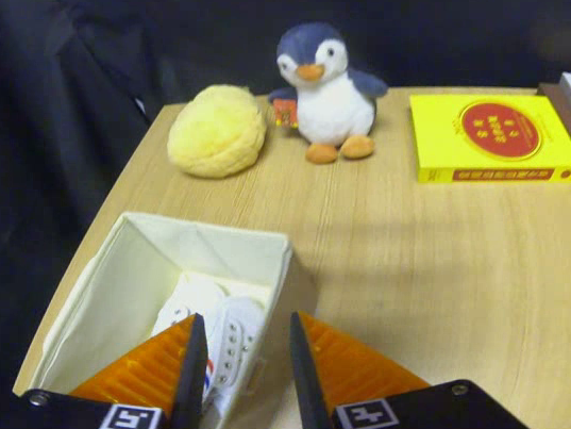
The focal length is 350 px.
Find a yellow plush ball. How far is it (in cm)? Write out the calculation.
Position in the image: (217, 130)
Endpoints: (173, 124), (265, 139)
Apparent span = sqrt((265 - 173)**2 + (139 - 124)**2) = 93 px
True span ~ 14.2 cm
Distance = focal length * true span / apparent span = 350 * 14.2 / 93 = 53.4 cm
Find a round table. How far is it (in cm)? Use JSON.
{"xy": [486, 280], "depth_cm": 31.1}
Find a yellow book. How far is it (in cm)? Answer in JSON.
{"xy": [491, 138], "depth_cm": 39.9}
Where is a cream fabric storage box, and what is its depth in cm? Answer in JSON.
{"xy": [146, 249], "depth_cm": 38.3}
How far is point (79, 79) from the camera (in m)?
0.858
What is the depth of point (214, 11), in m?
0.699
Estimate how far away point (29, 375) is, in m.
0.393
